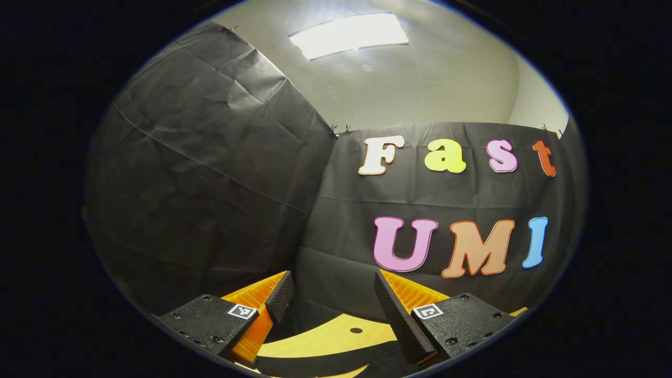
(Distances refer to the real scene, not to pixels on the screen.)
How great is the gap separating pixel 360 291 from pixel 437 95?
6.322 feet

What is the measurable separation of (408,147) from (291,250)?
36.23 inches

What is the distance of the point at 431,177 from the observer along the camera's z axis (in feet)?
2.380

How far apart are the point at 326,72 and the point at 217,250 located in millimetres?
2148

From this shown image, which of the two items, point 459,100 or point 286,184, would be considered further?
point 459,100

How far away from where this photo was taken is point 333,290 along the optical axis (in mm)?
666

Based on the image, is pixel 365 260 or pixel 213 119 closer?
pixel 213 119

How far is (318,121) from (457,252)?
45.69 inches

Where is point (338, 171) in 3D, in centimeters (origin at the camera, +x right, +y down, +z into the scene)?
(1.6, -14.0, 106.1)

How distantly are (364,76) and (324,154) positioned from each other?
1311 mm

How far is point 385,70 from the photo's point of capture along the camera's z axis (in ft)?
4.251

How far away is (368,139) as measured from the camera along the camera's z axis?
1.072m

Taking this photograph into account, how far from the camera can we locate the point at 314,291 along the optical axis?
69.5 centimetres

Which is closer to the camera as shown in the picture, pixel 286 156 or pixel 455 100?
pixel 286 156

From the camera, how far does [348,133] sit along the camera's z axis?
1223mm

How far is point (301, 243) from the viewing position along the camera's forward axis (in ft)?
2.908

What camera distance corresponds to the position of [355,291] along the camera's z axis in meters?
0.626

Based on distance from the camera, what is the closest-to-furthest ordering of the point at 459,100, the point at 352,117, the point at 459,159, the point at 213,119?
1. the point at 213,119
2. the point at 459,159
3. the point at 459,100
4. the point at 352,117

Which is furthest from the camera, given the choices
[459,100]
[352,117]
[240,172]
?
[352,117]

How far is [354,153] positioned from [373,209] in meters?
0.474

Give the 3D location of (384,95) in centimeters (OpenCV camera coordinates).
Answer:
(54.3, -120.3, 152.3)

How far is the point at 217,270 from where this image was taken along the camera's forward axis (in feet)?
1.277

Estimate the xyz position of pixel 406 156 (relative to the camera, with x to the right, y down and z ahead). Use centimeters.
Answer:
(39.6, -22.1, 86.3)
